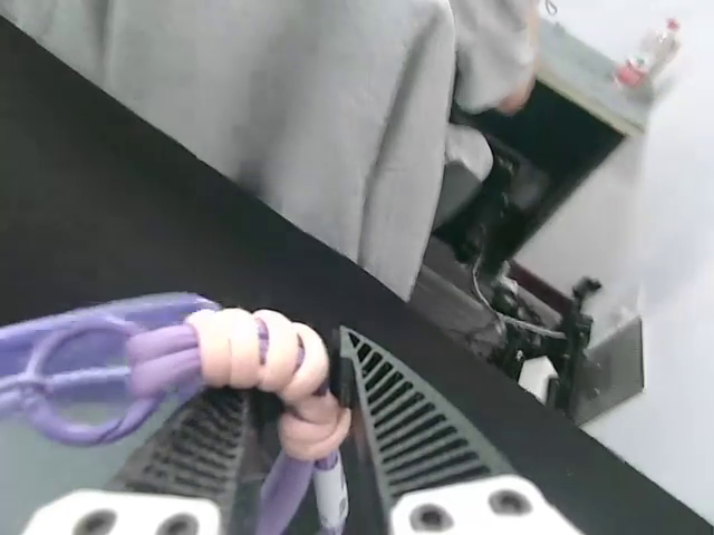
Looking at this photo, what's the depth of the point at (73, 94) (inches)? Number only.

17.7

Work out how far the black table at (102, 188) is from the camera's viewpoint. I need it in inches. Number only.

15.6

How far does the point at (52, 307) lie from the point of view of this shot (inches)? Number only.

12.7

does the point at (445, 450) sit closer to the lens than the point at (116, 163) does

Yes

